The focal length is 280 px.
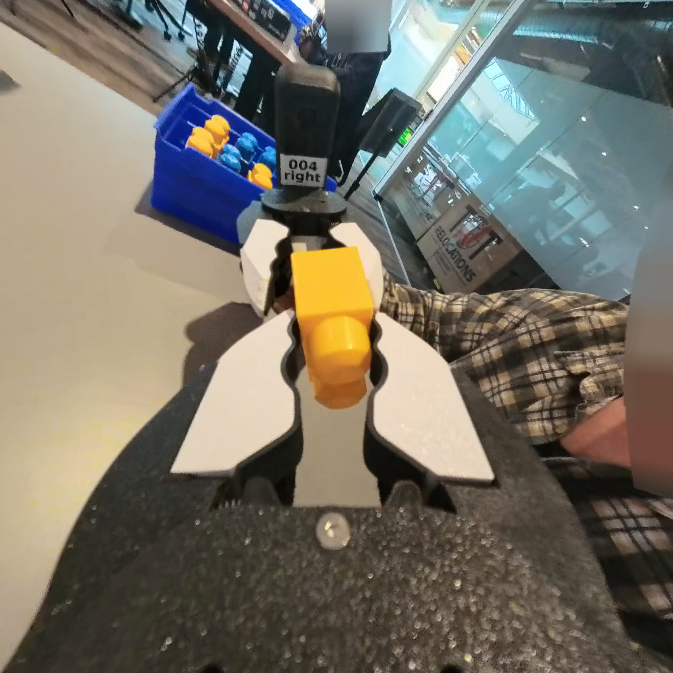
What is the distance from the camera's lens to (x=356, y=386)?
0.125 metres

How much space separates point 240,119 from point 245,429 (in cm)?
57.1

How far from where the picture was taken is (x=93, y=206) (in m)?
0.322

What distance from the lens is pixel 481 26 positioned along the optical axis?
351.7cm

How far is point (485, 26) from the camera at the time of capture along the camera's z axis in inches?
136.48

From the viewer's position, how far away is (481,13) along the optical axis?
349.0 cm

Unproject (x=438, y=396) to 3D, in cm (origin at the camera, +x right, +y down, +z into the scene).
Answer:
(3.0, 1.8, 8.2)

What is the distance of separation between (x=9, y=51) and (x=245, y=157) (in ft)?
1.095

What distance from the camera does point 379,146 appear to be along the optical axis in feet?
5.314

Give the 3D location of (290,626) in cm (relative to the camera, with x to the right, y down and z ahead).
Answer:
(-0.6, 4.0, 3.9)

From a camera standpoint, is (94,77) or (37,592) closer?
(37,592)

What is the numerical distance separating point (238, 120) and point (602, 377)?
0.642m

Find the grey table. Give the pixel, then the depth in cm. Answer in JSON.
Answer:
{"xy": [73, 255], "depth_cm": 27.6}

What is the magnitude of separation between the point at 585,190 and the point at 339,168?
216.5cm

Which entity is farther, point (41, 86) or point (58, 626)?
point (41, 86)

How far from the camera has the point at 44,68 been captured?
41.0cm

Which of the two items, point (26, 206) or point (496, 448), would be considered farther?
point (26, 206)

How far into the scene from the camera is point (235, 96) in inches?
105.13
